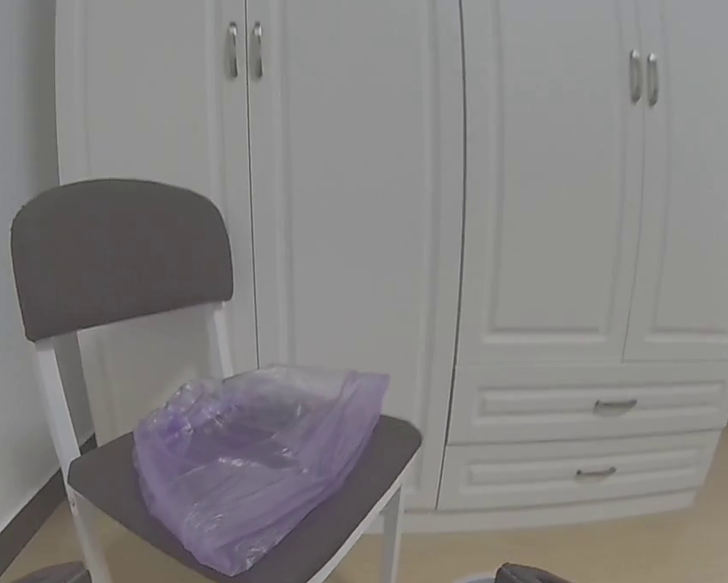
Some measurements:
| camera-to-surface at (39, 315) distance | 452 millimeters |
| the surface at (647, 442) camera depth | 987 millimeters |
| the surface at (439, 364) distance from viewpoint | 901 millimeters |
